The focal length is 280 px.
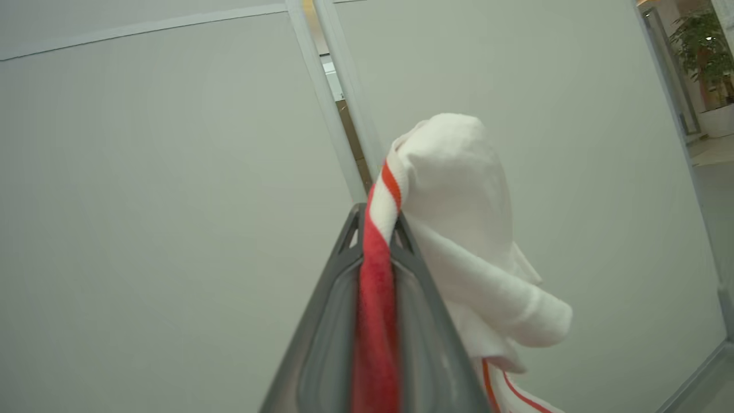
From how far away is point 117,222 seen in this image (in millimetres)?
439

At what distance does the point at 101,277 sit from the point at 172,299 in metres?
0.113

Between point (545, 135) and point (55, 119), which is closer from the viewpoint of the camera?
point (55, 119)

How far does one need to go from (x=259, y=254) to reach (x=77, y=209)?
0.293 metres

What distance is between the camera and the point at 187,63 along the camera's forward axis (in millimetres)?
489

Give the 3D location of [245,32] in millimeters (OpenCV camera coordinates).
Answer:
(-228, -311, 519)

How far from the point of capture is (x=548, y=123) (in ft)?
2.208

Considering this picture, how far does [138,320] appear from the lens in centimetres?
43.0

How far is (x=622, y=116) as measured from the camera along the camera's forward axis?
74.3cm

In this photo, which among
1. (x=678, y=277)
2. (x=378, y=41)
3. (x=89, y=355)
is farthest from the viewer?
(x=678, y=277)

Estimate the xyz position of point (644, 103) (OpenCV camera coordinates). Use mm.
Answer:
(800, -270, 771)

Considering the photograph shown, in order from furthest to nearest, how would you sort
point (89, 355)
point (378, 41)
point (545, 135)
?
1. point (545, 135)
2. point (378, 41)
3. point (89, 355)

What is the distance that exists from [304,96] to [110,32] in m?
0.347

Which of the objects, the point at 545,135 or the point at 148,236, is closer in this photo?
the point at 148,236

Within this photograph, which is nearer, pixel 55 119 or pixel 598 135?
pixel 55 119

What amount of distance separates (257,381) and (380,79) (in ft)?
1.970

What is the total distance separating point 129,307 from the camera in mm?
429

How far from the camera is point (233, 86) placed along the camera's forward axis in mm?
506

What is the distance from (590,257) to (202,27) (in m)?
0.979

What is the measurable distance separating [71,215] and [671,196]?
140.2 cm

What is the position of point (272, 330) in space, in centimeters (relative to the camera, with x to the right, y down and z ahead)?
(-16.2, 23.0, 47.9)

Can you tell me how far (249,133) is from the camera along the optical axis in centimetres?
50.5

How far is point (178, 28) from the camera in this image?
19.27 inches
